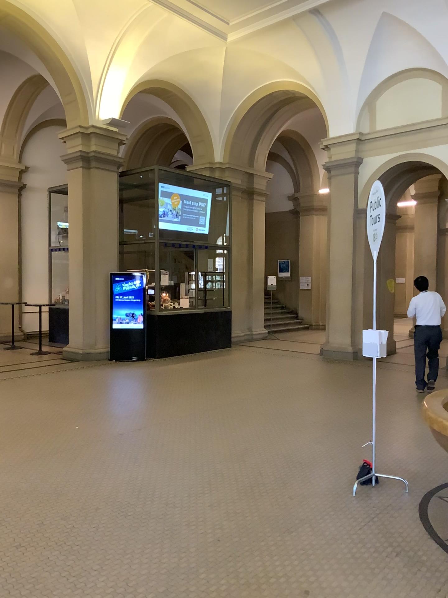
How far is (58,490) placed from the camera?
152 inches

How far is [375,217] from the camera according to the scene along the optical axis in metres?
4.17

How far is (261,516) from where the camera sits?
347 cm

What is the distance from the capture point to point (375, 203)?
4141 millimetres

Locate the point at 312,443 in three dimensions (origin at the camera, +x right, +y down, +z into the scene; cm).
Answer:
(88, 149, 488)

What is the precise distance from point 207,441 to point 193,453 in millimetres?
335

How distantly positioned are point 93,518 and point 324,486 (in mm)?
1782

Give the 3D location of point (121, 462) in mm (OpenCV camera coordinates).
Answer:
(-910, 1519, 4438)

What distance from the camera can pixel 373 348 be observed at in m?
3.95

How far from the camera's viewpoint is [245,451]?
4.73 metres

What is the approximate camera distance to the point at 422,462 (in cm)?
446

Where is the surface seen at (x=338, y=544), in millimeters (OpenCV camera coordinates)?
(725, 1582, 3121)

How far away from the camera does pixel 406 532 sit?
327 cm

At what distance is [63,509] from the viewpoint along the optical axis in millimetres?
3555
